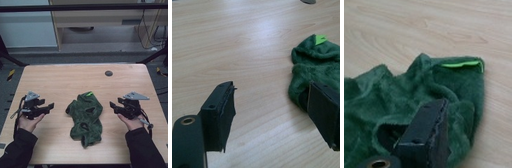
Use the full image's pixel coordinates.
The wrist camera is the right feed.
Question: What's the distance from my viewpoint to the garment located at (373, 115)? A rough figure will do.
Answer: About 0.26 m.

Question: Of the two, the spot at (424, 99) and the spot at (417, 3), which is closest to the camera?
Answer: The spot at (424, 99).

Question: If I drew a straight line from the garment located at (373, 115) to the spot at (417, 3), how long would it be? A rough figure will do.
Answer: About 0.25 m.

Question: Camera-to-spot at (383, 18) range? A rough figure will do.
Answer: About 0.43 m.

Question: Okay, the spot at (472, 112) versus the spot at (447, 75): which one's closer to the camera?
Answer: The spot at (472, 112).

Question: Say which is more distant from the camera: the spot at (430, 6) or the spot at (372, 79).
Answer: The spot at (430, 6).

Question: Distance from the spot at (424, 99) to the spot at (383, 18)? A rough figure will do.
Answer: About 0.21 m.

